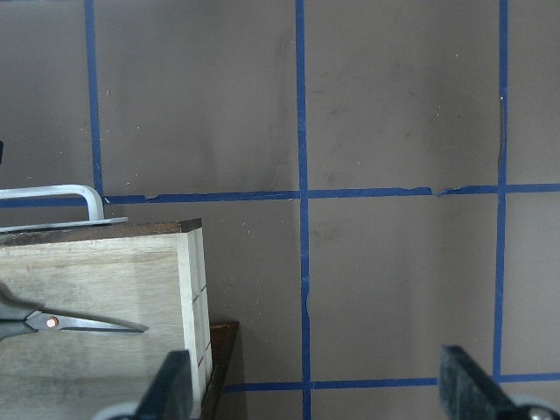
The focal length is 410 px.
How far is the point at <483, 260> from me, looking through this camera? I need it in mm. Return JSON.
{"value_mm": 498}
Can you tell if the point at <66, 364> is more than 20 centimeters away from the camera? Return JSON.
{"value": true}
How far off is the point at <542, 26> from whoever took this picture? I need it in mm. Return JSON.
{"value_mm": 470}
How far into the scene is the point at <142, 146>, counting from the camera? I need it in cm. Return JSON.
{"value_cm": 47.8}
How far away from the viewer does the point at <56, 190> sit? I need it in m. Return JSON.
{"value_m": 0.327}
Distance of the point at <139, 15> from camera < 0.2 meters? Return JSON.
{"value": false}
